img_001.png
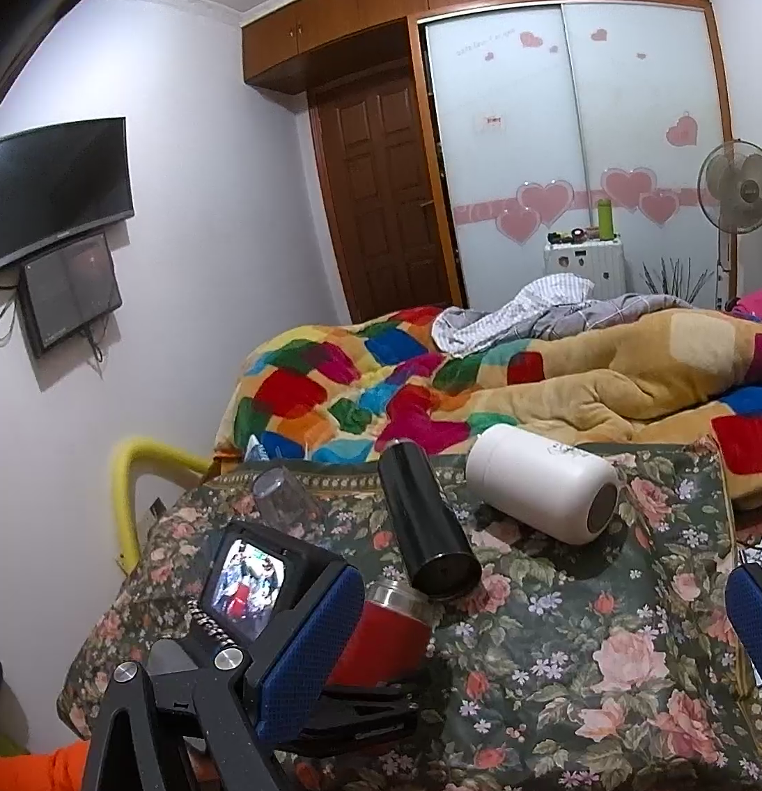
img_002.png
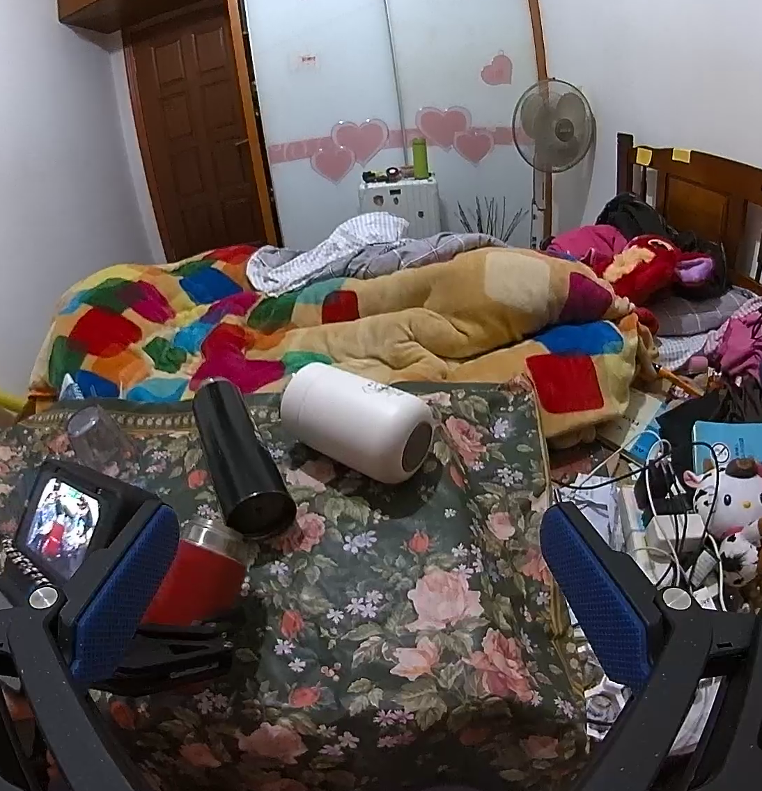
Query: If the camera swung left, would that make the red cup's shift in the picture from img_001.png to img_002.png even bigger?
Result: no
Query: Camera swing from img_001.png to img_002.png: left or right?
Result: right
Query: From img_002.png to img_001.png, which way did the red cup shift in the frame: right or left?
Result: right
